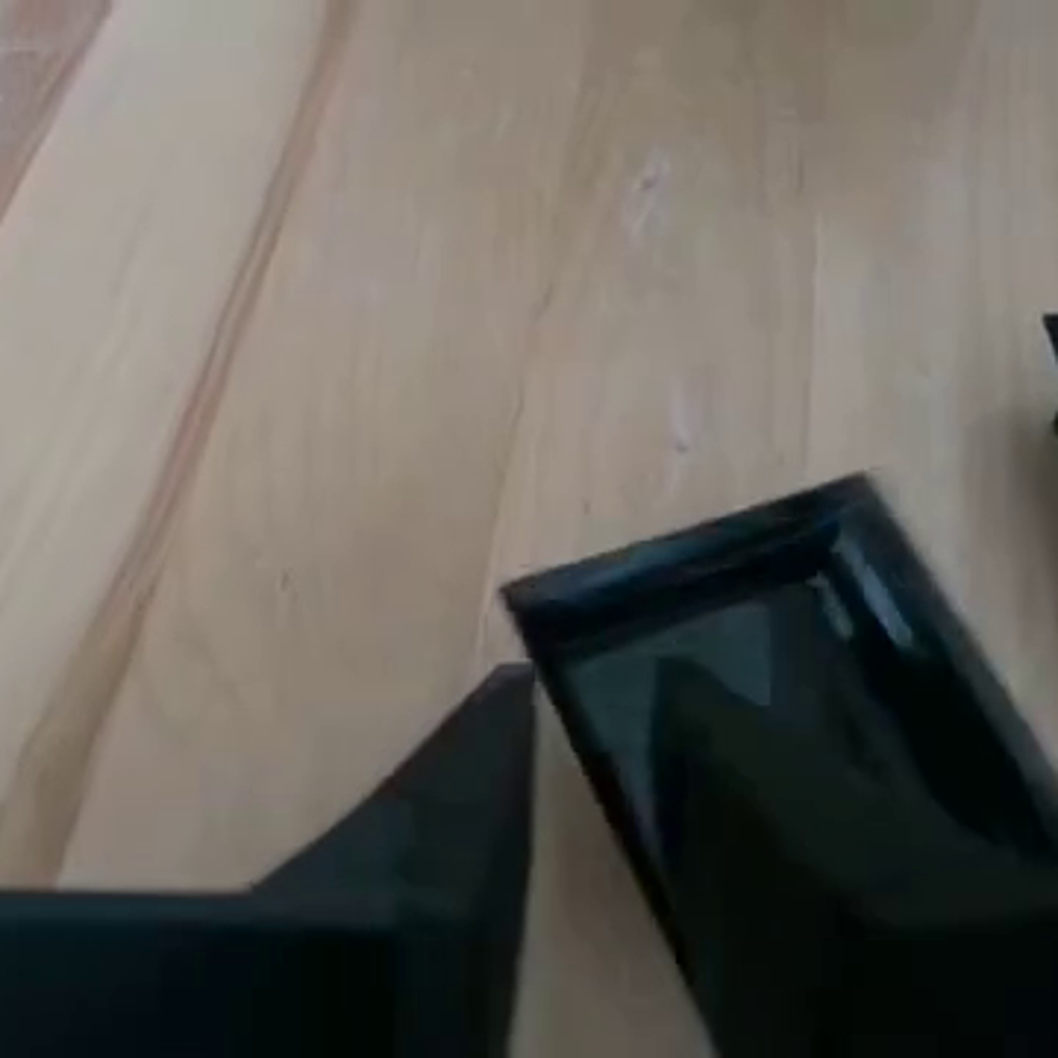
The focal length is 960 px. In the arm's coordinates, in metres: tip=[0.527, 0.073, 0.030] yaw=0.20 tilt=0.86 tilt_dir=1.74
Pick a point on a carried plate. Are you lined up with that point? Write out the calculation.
Carried plate: at (812, 677)
Going straight down, the gripper lands at: (575, 722)
Gap right in the picture ≈ 0.030 m
Gap up in the picture ≈ 0.006 m
Picture right, in the arm's axes = (cos(yaw), sin(yaw)) = (cos(0.20), sin(0.20)) = (0.980, 0.199)
Picture up, in the arm's axes = (-sin(yaw), cos(yaw)) = (-0.199, 0.980)
Move = gap right × picture right + gap up × picture up = 0.030 × (0.980, 0.199) + 0.006 × (-0.199, 0.980) = (0.028, 0.012) m
Target = tip + move = (0.527, 0.073) + (0.028, 0.012) = (0.555, 0.085) m
Distance to move = √(0.028² + 0.012²) = 0.030 m
Lined up (within 0.02 m)? 0.030 ≥ 0.02, so no
